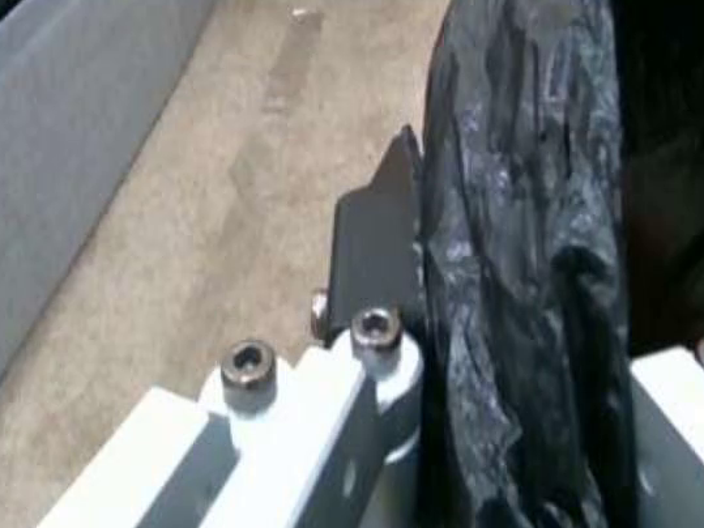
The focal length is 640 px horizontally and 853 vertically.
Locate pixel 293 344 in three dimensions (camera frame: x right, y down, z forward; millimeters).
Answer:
(-51, 52, 578)

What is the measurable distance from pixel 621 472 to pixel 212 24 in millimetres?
944

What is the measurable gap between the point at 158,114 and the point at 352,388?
76.4cm

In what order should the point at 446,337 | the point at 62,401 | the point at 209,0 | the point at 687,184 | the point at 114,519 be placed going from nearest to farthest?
the point at 114,519 → the point at 446,337 → the point at 687,184 → the point at 62,401 → the point at 209,0

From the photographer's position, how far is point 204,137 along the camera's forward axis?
0.78 meters

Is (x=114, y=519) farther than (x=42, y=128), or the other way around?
(x=42, y=128)

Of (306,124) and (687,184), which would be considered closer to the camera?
(687,184)

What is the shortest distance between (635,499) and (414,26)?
860 millimetres

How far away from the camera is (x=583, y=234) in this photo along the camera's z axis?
0.298 feet

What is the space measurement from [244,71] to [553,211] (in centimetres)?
81.3

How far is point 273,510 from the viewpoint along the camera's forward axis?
7.8 cm

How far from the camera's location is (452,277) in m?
0.10

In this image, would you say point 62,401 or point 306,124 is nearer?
point 62,401

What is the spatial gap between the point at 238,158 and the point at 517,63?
66.4 centimetres

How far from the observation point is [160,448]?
0.288 ft

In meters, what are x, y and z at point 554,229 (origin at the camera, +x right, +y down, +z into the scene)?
(0.030, -0.004, 0.092)

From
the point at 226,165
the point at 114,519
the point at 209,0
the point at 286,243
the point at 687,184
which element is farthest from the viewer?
the point at 209,0

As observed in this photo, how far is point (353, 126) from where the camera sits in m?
0.77

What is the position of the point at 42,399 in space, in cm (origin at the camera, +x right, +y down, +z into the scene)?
(-25.9, 8.4, 55.7)

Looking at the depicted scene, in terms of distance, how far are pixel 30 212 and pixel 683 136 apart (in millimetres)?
555

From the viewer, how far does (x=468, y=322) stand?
0.10 meters

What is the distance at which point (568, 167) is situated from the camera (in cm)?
9.4

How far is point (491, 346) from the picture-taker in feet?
0.32
